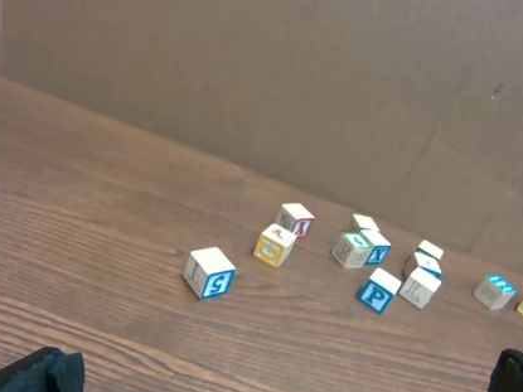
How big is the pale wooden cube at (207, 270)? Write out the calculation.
True span ~ 4.6 cm
Edge pixels: (193, 252), (225, 293)
Apparent span = sqrt((225 - 193)**2 + (293 - 252)**2) = 52 px
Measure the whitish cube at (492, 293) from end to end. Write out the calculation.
True span ~ 3.9 cm
Edge pixels: (484, 304), (504, 280)
Apparent span = sqrt((504 - 484)**2 + (304 - 280)**2) = 31 px
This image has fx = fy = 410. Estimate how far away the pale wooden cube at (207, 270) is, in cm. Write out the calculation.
Depth = focal length * true span / apparent span = 410 * 4.6 / 52 = 36.3 cm
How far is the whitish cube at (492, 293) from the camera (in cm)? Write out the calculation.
Depth = focal length * true span / apparent span = 410 * 3.9 / 31 = 51.6 cm
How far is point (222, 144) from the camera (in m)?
0.63
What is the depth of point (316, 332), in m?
0.37
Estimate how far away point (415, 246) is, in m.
0.60
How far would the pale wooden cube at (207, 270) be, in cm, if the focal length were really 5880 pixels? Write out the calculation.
Depth = focal length * true span / apparent span = 5880 * 4.6 / 52 = 520.2 cm
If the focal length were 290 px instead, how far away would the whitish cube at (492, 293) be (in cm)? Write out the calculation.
Depth = focal length * true span / apparent span = 290 * 3.9 / 31 = 36.5 cm
